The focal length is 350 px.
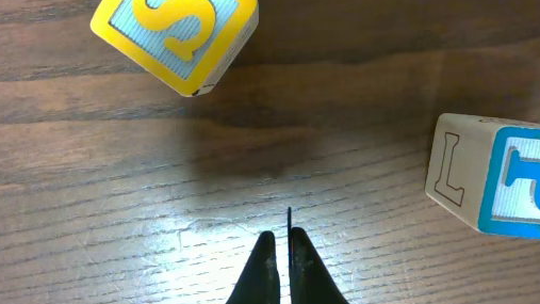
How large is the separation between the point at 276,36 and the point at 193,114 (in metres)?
0.038

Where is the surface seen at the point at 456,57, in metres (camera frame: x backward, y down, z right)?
(-0.115, -0.032, 0.063)

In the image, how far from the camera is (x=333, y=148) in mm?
120

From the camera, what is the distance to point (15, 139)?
0.383ft

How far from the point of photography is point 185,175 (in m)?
0.120

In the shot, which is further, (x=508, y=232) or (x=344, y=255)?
(x=344, y=255)

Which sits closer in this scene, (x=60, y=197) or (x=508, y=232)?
(x=508, y=232)

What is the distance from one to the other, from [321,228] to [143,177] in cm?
6.5

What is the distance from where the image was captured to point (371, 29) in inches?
4.42

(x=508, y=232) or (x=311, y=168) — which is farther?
(x=311, y=168)

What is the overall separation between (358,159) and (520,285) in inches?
3.19

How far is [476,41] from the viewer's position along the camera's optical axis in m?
0.114

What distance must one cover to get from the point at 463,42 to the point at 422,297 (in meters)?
0.094

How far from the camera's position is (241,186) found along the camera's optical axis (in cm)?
12.2

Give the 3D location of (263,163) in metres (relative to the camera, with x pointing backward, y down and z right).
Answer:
(-0.120, 0.004, -0.002)

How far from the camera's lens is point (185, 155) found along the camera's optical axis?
4.69 inches

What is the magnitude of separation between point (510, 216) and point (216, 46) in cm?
8.8

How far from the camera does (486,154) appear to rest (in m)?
0.089

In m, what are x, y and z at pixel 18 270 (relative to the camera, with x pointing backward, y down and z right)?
(-0.126, 0.042, -0.090)

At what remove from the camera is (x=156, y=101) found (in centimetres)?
11.5

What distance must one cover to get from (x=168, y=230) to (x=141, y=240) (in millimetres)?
11
